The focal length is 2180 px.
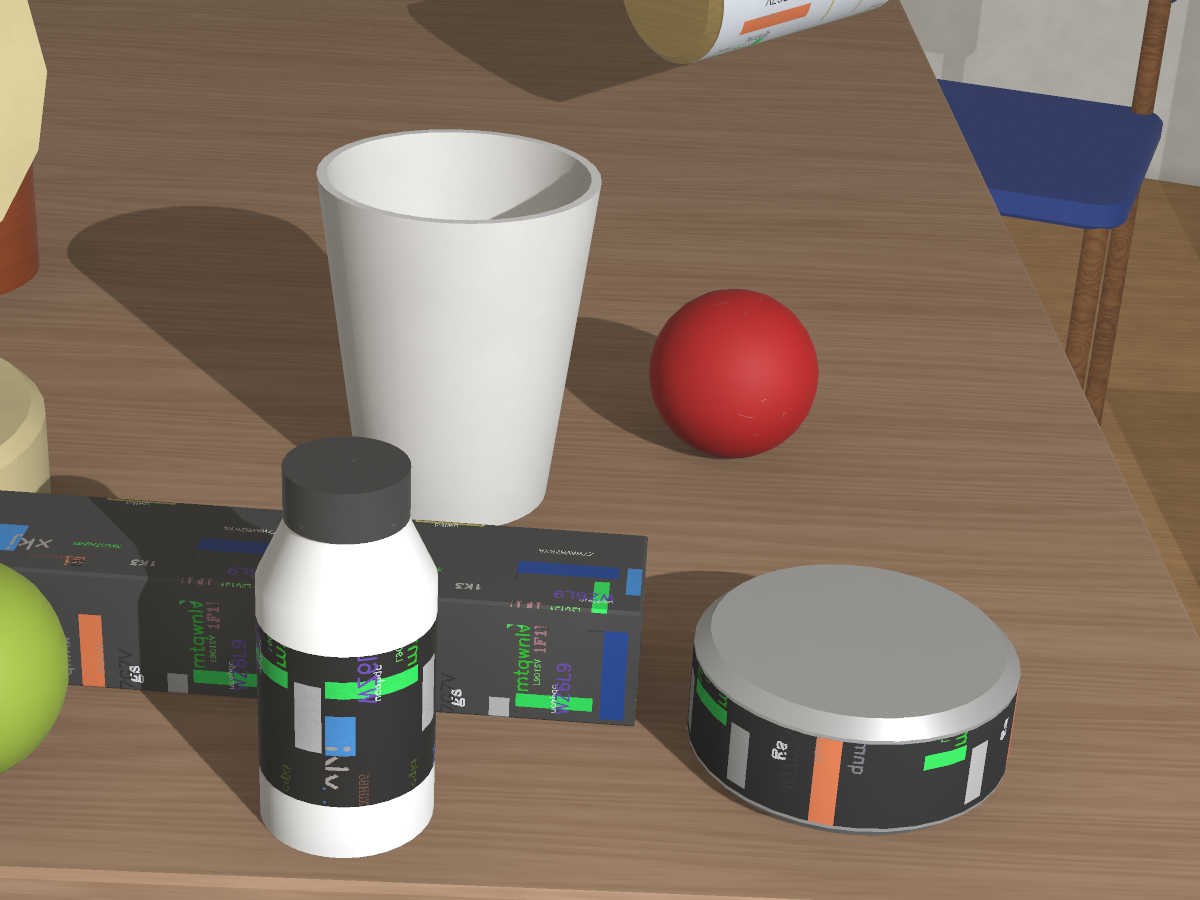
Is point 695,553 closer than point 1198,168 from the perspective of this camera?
Yes

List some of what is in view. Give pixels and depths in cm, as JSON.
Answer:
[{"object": "bottle", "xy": [346, 654], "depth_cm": 50.3}, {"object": "ball", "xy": [733, 373], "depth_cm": 70.1}]

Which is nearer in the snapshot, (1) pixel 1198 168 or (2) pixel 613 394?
(2) pixel 613 394

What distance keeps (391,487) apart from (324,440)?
0.093 feet

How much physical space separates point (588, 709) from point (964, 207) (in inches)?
18.18

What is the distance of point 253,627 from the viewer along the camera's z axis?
0.579 m

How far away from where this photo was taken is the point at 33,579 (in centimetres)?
57.6

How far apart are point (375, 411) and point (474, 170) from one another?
3.53 inches

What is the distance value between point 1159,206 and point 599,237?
312.0 cm

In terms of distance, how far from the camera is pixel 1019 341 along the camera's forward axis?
84.0 centimetres

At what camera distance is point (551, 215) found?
0.633 meters

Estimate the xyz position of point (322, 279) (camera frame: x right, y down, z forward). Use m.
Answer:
(-0.110, -0.068, 0.862)

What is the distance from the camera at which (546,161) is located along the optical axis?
0.690m

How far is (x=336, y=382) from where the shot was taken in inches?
30.53

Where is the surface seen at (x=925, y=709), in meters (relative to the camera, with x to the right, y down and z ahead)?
(0.080, 0.064, 0.537)

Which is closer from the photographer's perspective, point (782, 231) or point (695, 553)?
point (695, 553)

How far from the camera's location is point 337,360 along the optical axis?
2.601 ft

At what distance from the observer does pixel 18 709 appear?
1.728ft
